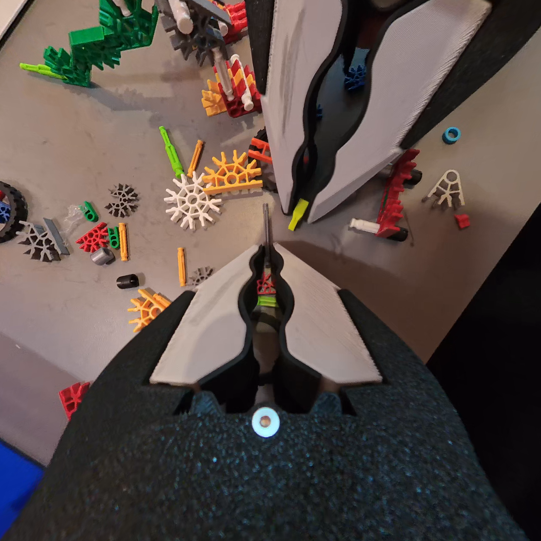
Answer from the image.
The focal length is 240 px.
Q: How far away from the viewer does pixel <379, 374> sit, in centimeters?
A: 6.5 cm, roughly.
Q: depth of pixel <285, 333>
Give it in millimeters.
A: About 77 mm.
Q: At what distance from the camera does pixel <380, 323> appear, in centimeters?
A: 8.0 cm or so.
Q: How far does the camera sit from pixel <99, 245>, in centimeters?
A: The camera is 16.1 cm from pixel <99, 245>.
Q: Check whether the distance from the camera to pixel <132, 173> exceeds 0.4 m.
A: Nope.
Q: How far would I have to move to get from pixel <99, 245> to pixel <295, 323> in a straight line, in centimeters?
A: About 15.3 cm, straight-line.
